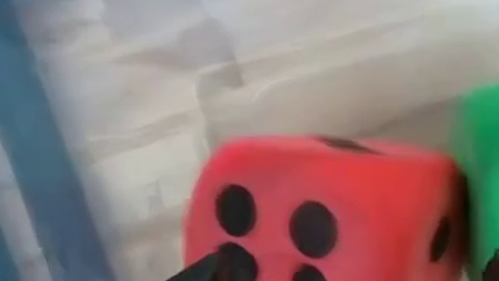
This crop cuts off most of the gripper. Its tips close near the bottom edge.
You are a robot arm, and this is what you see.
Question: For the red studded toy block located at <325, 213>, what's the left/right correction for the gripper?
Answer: 5 millimeters left

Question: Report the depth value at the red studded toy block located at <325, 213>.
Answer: 143 millimeters

